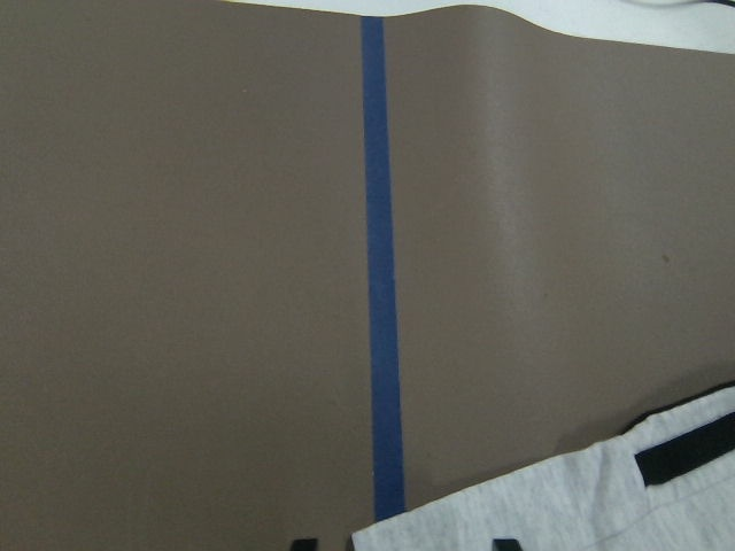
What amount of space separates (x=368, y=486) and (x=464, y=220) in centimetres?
10.8

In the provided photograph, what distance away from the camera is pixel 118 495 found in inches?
6.50

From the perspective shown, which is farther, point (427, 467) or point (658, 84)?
point (658, 84)

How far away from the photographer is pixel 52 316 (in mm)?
181

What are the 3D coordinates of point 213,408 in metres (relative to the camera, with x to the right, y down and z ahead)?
(-0.052, 0.043, 0.178)

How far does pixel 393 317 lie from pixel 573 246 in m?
0.083

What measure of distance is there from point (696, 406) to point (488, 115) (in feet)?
0.476

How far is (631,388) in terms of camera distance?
203 mm

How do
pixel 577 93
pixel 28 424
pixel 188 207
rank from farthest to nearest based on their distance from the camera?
1. pixel 577 93
2. pixel 188 207
3. pixel 28 424

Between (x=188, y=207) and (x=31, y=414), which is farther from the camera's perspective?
(x=188, y=207)

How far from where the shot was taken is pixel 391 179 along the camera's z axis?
219 millimetres

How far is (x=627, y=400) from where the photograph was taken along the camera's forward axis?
0.201m

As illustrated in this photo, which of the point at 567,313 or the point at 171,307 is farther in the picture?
the point at 567,313

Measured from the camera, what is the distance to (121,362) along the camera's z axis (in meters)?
0.179

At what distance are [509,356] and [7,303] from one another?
0.177 metres

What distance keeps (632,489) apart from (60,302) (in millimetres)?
208

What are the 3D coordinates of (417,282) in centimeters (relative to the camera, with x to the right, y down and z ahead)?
(1.9, 0.2, 20.4)

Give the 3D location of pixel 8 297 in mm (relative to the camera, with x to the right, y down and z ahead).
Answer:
(-122, 7, 181)

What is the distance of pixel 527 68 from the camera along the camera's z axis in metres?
0.251

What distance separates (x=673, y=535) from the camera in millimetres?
181

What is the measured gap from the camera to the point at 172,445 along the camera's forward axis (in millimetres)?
172

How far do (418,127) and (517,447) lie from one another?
135 mm

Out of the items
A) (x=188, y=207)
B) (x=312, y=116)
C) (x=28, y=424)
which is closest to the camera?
(x=28, y=424)
